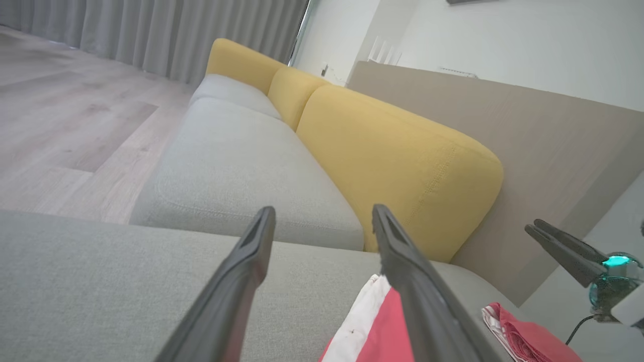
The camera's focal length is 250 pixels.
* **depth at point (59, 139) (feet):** 3.4
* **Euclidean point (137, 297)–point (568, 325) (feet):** 3.7
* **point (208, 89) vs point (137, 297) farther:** point (208, 89)
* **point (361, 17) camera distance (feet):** 5.8
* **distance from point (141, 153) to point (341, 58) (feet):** 5.1
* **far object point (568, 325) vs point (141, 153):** point (141, 153)
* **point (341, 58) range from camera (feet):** 6.4
